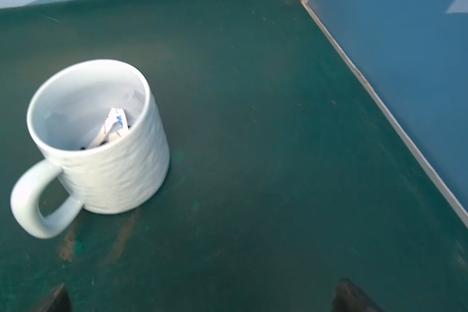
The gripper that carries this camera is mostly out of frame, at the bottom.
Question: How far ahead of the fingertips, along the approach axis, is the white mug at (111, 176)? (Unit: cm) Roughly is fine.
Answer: 10 cm.

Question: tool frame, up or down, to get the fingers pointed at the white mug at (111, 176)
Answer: Down.

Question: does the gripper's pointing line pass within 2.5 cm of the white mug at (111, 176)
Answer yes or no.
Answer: No.

